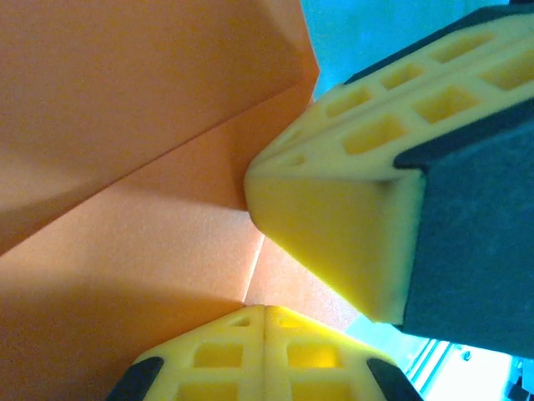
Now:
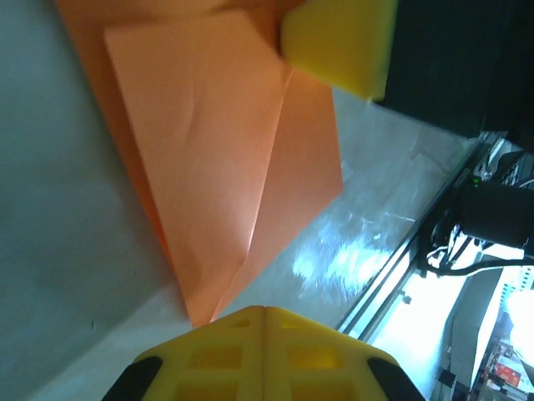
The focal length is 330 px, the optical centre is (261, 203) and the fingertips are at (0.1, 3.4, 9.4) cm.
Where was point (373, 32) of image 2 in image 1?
[386, 255]
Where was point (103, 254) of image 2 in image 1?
out of view
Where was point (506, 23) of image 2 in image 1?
out of view
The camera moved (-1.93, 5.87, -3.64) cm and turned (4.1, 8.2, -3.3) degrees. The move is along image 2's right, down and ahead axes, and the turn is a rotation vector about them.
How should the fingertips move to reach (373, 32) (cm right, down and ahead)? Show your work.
In image 1: (386, 255)
Lens distortion: small
Without the rotation = (386, 255) rotated by (-4.1, -8.2, 3.3) degrees = (332, 282)
Disparity in y = 282 − 32 = 250 px
Pixels from centre = 282 − 203 = 79 px
Depth = (focal length × move down − pixels from centre × move ahead) ÷ disparity = (330 × 5.87 − 79 × (-3.64)) ÷ 250 = (1937.1 − (-287.56)) ÷ 250 = 2224.66 ÷ 250 = 8.9 cm
Right of the camera = (x − centre x) × depth ÷ focal length = (373 − 261) × 8.9 ÷ 330 = 3.0 cm
Down from the camera = (y − centre y) × depth ÷ focal length = (32 − 203) × 8.9 ÷ 330 = -4.6 cm
From the fingertips = (right, down, depth) − fingertips = (3.0, -4.6, 8.9) − (0.1, 3.4, 9.4) = (2.9, -8.0, -0.5) cm
Between the fingers? no
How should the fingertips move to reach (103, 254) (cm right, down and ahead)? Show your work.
In image 1: out of view, so can't triangulate
Depth ≈ 8.7 cm
Right of the camera = (x − centre x) × depth ÷ focal length = (103 − 261) × 8.7 ÷ 330 = -4.2 cm
Down from the camera = (y − centre y) × depth ÷ focal length = (254 − 203) × 8.7 ÷ 330 = 1.3 cm
From the fingertips = (right, down, depth) − fingertips = (-4.2, 1.3, 8.7) − (0.1, 3.4, 9.4) = (-4.3, -2.1, -0.7) cm
Between the fingers? no
